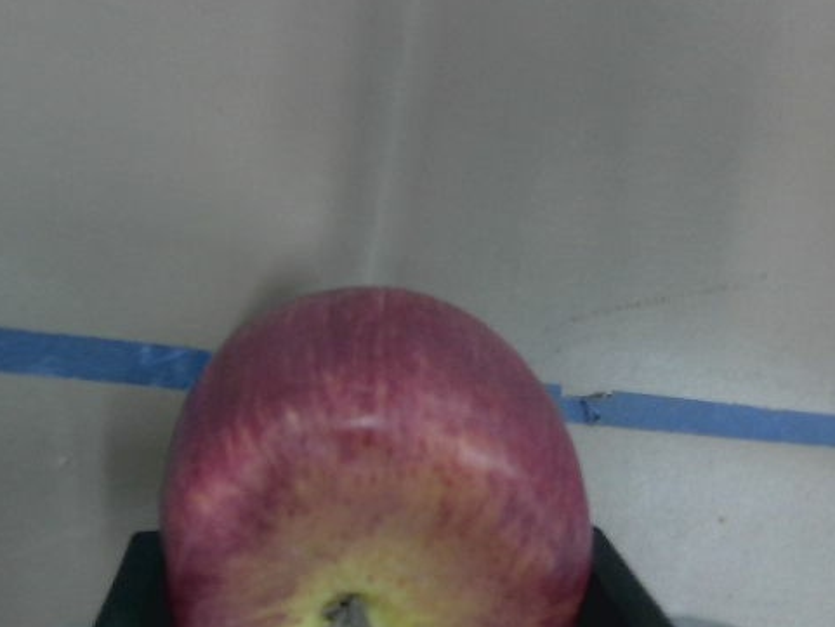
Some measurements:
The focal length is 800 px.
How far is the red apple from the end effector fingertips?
approx. 1.3 inches

